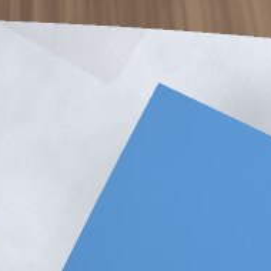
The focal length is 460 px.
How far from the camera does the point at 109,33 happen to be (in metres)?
0.164

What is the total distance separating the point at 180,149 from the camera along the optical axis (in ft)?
0.360

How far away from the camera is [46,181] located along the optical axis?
16.3cm

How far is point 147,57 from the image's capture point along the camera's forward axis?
0.158 meters

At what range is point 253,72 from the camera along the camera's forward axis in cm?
14.5
